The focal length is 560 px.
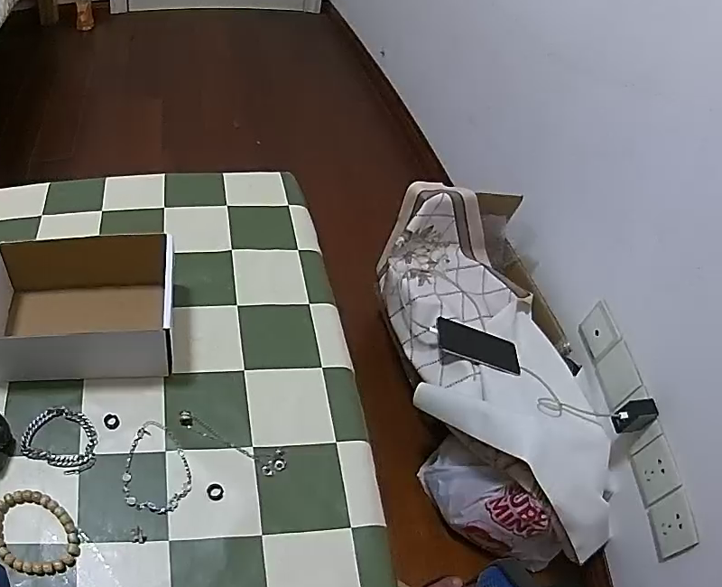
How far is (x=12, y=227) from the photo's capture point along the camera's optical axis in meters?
0.56

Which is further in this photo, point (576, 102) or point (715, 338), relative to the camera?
point (576, 102)

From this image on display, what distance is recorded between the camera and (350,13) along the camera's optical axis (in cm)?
206.4

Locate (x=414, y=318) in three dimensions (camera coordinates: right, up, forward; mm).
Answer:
(89, -39, 926)

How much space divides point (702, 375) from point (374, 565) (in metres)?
0.58

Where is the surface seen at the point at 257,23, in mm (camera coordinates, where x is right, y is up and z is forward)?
(-371, 1159, 2146)

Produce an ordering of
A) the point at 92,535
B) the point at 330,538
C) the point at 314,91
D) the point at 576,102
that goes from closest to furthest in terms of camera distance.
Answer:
the point at 92,535 < the point at 330,538 < the point at 576,102 < the point at 314,91

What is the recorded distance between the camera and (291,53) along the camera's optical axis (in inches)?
77.88

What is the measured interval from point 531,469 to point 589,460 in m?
0.12

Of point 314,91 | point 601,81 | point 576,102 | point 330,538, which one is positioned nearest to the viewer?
point 330,538

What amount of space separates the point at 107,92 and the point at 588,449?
1635 millimetres

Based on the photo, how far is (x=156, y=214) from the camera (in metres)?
0.61

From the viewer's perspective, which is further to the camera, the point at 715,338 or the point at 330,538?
the point at 715,338

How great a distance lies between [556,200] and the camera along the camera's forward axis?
1037 mm

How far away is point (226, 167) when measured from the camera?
139.7 cm

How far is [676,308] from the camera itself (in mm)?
757

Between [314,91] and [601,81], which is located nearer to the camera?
[601,81]

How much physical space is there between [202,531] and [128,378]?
15.8 centimetres

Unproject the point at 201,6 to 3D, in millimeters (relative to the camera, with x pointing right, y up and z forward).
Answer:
(-620, 1307, 2180)

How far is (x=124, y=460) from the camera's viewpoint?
41.2cm

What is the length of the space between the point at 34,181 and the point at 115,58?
0.77m

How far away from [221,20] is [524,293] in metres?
1.79

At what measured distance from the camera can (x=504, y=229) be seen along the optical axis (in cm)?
108.9
